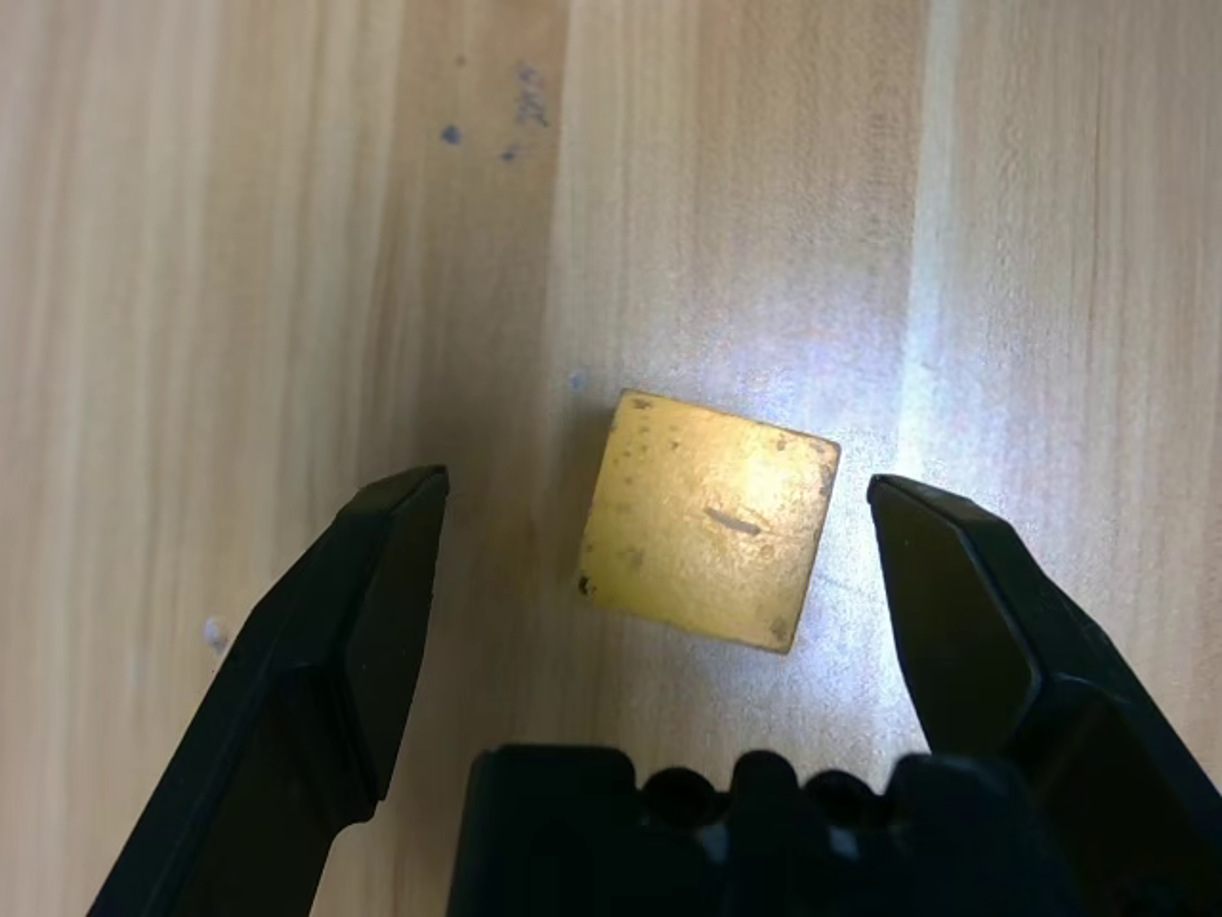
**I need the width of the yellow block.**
about 3.6 cm

